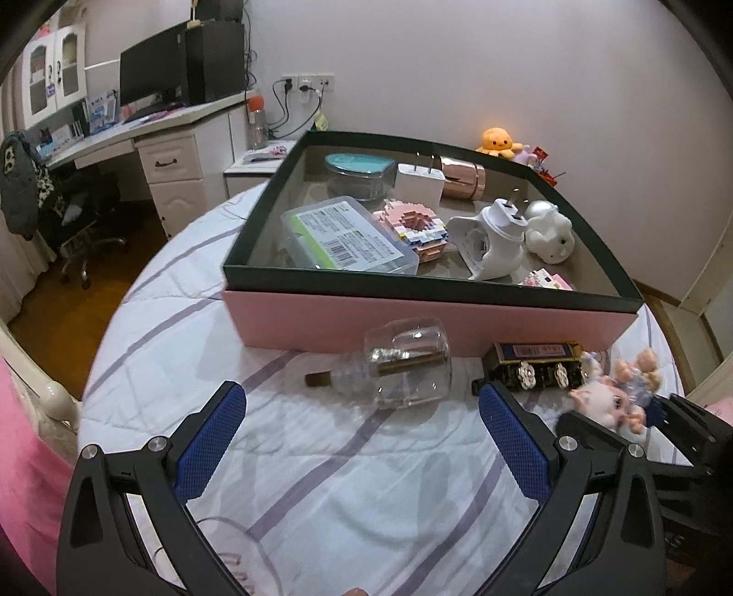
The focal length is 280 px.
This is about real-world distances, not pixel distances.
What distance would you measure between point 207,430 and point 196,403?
0.064 m

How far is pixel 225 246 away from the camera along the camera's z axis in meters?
0.209

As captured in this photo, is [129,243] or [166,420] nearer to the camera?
[166,420]

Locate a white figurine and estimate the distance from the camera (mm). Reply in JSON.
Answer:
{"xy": [550, 229], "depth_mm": 207}

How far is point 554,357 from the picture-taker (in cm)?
14.5

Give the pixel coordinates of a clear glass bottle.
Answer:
(403, 366)

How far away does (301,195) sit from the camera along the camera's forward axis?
0.263m

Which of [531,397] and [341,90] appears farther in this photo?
[341,90]

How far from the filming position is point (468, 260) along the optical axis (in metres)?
0.210

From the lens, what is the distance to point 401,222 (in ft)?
0.664

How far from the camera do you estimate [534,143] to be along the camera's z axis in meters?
1.027

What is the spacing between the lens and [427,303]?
126 millimetres

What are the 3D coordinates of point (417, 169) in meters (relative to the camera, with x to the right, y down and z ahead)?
(0.049, -0.111, 0.217)

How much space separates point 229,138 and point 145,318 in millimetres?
1104

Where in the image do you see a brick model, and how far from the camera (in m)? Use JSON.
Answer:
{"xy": [412, 224], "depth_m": 0.205}

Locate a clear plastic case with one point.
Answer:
(348, 238)

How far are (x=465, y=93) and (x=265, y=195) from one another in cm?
126.5

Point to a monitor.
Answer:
[150, 78]

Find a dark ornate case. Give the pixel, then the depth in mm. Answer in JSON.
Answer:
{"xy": [534, 361], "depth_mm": 142}

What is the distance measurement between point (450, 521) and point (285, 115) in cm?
146.3

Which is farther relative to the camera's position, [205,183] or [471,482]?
[205,183]

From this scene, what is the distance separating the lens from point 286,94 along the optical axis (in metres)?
1.018

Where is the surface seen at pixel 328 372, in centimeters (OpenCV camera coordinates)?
(-1.7, 3.7, 14.6)
